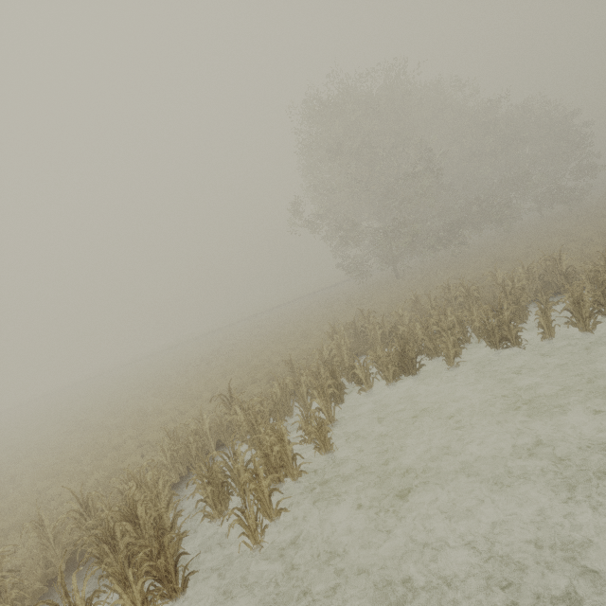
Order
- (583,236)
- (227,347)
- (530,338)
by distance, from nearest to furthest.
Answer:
1. (530,338)
2. (583,236)
3. (227,347)

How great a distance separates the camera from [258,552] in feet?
19.5

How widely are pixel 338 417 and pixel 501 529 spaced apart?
5.44 meters

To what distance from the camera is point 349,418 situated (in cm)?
984

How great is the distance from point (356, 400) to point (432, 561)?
5832mm

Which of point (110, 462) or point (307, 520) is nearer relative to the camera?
point (307, 520)

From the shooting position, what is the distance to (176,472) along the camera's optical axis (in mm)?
8922

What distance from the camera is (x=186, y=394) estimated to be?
1761 centimetres

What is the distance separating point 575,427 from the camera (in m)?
6.53

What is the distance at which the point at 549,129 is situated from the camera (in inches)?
1095

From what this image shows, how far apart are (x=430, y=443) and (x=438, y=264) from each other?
892 inches

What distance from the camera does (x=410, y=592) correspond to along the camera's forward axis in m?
4.69

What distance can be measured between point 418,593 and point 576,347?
332 inches

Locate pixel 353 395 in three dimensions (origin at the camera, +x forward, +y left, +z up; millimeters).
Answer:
(11125, -1860, -3390)

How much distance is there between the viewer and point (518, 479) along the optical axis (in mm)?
5848

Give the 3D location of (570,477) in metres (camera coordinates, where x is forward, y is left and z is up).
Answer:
(5.51, -4.87, -3.18)

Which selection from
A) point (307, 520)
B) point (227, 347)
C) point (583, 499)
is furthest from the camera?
point (227, 347)

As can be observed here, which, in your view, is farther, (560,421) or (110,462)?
(110,462)

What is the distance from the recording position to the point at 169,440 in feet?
30.7

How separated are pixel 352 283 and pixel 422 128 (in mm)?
18854
